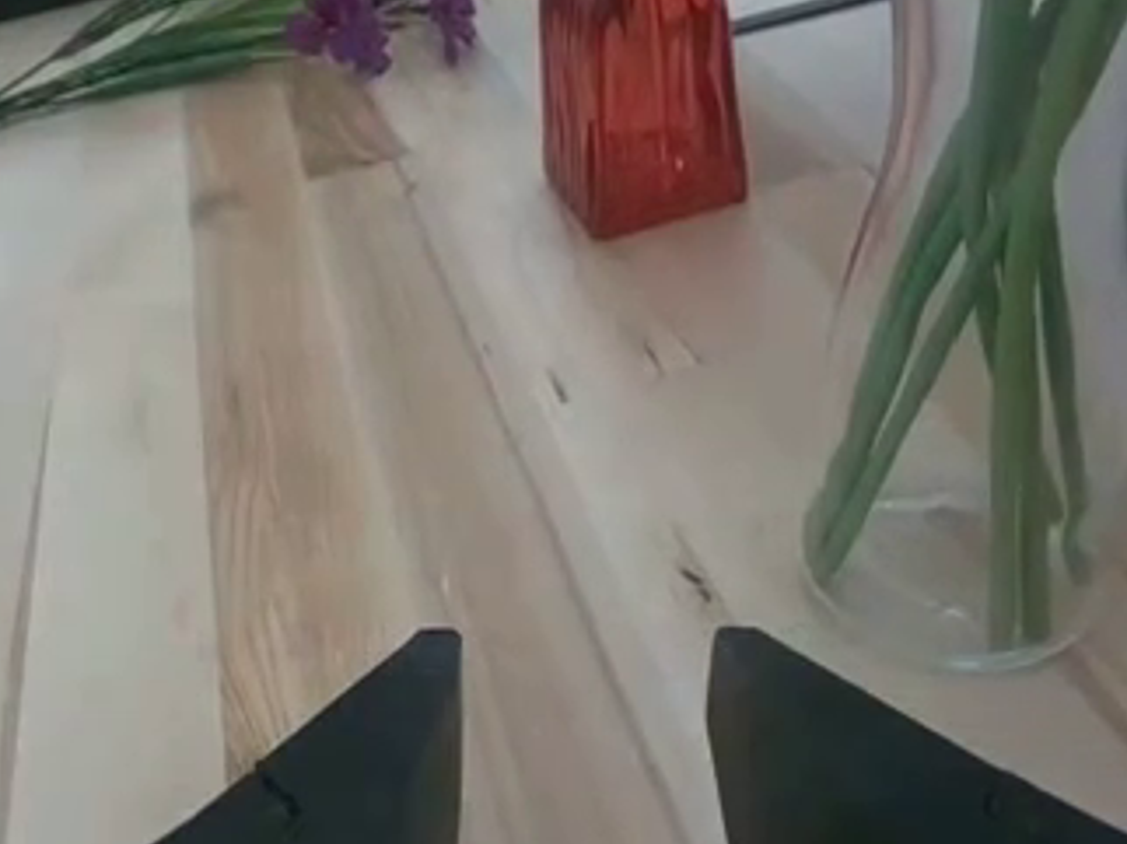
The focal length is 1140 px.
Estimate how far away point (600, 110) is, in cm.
33.0
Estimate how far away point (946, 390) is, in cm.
19.6
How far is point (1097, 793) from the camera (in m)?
0.190
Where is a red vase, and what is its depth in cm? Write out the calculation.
Pixel: (635, 29)
Opposite edges: (543, 43), (724, 23)
Span in the image = sqrt((724 - 543)^2 + (43 - 23)^2) = 182 px
Actual span ≈ 5.2 cm
Depth = focal length * actual span / span in the image = 1140 * 5.2 / 182 = 32.6 cm
